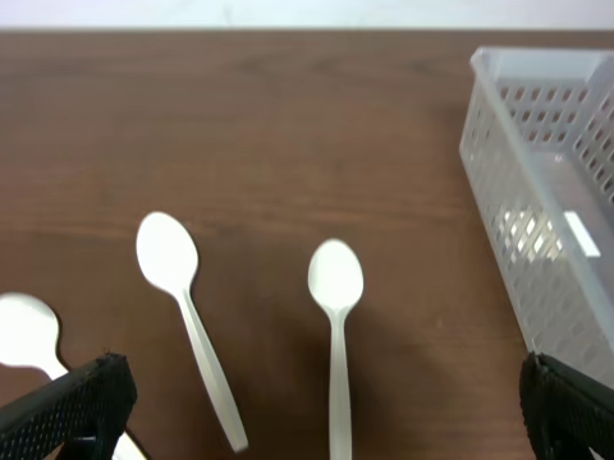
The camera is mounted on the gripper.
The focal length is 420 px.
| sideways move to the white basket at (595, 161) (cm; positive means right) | 23 |
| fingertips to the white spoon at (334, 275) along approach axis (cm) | 17 |
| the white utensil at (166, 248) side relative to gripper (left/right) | left |
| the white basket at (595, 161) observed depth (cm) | 35 |
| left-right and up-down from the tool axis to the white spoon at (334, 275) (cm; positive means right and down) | (1, 8) |
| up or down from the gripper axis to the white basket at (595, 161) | down |
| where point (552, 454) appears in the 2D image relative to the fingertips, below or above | below |
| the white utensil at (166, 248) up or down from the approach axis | down |
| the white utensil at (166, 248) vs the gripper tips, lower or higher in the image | higher |
